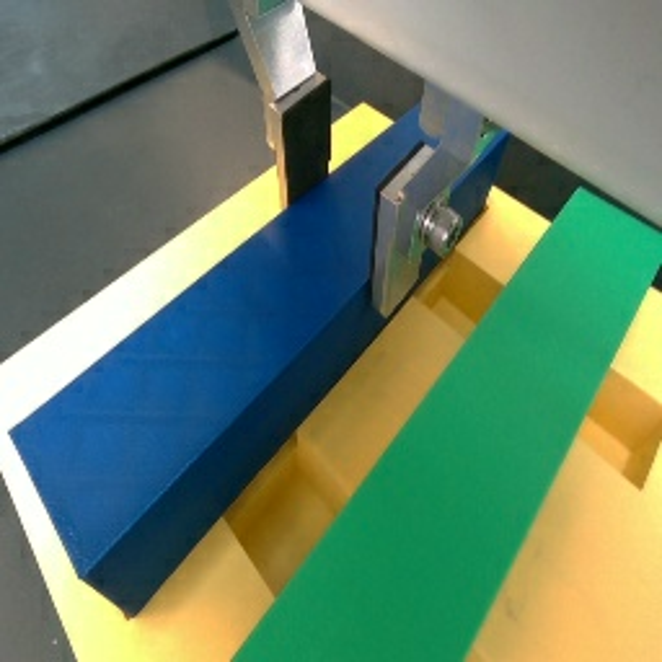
Could you check if the surface at (554, 241) is closer to the camera than 30cm? Format: JSON
Answer: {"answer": true}
Which lies at the greater depth: the surface at (143, 213) or the surface at (632, 533)? Format: JSON
Answer: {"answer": "surface at (143, 213)"}
distance from camera to the surface at (246, 596) (cm)? Format: JSON
Answer: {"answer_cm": 11.9}
Under 20cm from the camera, the surface at (446, 226)? Format: JSON
Answer: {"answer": true}
Which sits closer to the camera, the surface at (332, 469) or the surface at (327, 598), in this frame? Format: JSON
Answer: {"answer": "surface at (327, 598)"}
